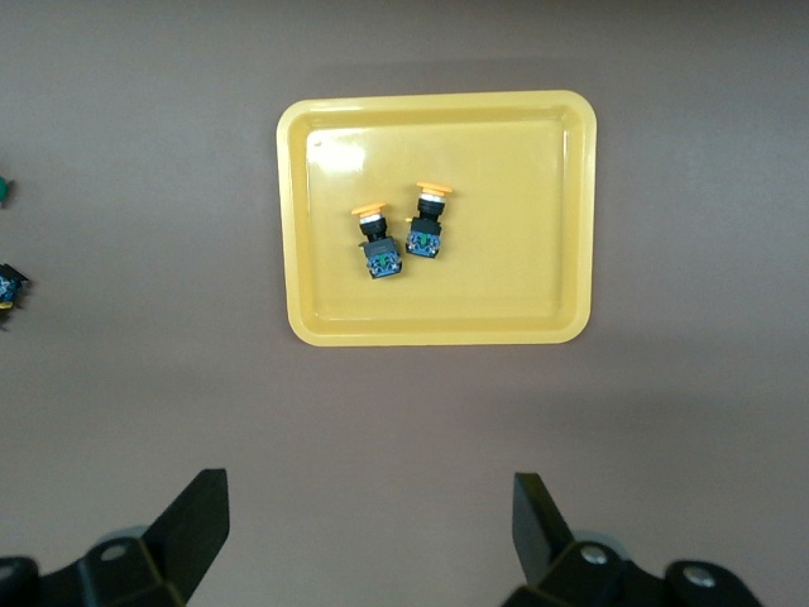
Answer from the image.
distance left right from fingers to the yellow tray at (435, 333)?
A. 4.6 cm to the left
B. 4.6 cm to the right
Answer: B.
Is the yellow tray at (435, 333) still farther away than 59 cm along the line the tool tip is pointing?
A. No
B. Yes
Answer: A.
